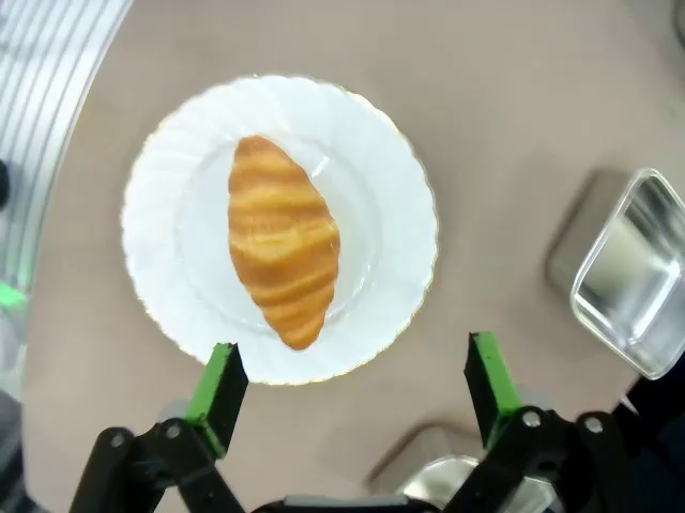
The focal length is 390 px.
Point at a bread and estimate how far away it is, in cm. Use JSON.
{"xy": [284, 241], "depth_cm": 22.4}
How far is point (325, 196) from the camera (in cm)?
25.3
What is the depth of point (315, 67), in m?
0.237
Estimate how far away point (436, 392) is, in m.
0.315
